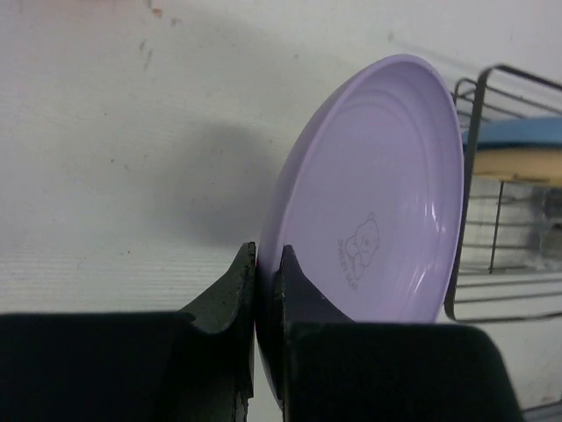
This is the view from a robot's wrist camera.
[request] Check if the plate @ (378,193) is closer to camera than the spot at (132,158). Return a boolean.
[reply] true
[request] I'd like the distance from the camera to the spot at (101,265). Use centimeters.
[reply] about 29.4 centimeters
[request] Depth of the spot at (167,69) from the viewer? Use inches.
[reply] about 11.8 inches
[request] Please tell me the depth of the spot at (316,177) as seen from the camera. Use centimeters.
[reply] about 16.8 centimeters
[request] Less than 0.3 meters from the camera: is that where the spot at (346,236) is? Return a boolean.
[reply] true
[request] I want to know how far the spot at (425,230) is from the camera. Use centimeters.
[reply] about 24.5 centimeters
